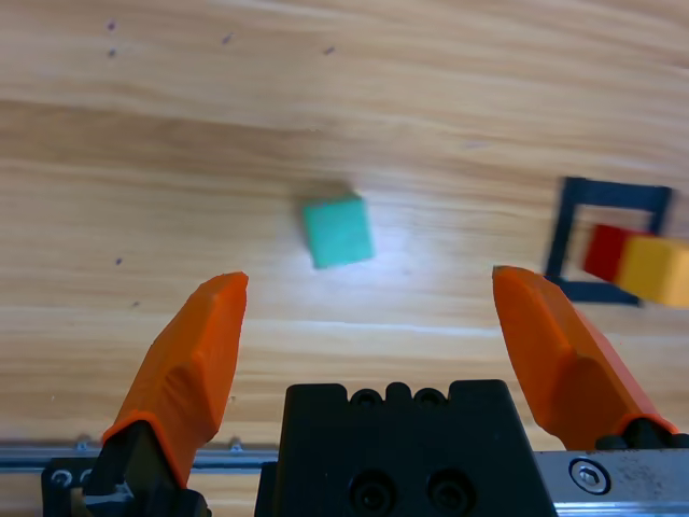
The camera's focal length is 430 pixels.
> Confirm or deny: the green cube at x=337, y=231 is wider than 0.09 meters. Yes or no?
no
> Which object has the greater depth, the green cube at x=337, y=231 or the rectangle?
the rectangle
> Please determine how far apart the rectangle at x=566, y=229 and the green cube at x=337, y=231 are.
0.194 meters
